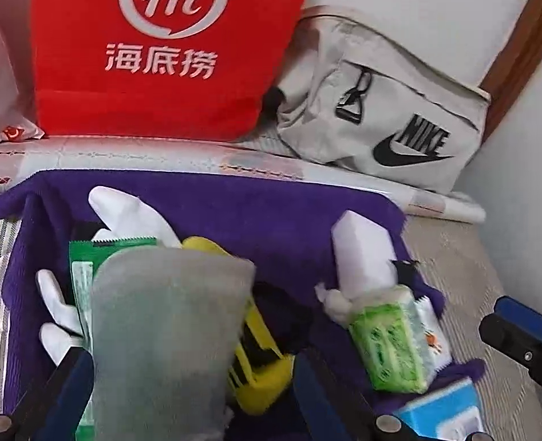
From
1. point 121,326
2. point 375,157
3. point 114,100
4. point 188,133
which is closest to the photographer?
point 121,326

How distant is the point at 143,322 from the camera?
0.134 metres

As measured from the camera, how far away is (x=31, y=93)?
268 mm

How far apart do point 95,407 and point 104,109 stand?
266 millimetres

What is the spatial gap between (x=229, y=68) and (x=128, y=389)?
0.915 ft

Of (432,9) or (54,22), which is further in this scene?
(432,9)

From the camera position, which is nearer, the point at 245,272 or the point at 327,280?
the point at 245,272

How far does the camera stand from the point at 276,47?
0.996 feet

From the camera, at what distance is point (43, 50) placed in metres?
0.228

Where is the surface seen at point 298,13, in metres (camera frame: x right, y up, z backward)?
(0.035, 0.188, -0.281)

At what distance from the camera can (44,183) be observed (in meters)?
0.212

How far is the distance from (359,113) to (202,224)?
0.215 metres

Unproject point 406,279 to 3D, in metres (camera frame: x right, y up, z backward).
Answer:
(0.116, -0.046, -0.278)

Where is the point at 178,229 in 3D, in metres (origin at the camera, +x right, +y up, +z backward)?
(-0.073, -0.007, -0.274)

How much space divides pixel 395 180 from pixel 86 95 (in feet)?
1.175

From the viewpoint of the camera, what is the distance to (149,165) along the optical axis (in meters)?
0.265

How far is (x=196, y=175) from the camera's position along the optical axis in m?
0.278

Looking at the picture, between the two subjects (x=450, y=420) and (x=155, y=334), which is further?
(x=450, y=420)

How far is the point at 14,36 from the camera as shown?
0.746 ft

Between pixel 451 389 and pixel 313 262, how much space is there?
162 millimetres

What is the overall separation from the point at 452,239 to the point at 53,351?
510 millimetres

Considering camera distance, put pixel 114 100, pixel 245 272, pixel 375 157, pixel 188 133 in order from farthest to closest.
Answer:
pixel 375 157
pixel 188 133
pixel 114 100
pixel 245 272

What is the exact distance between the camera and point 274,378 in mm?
174
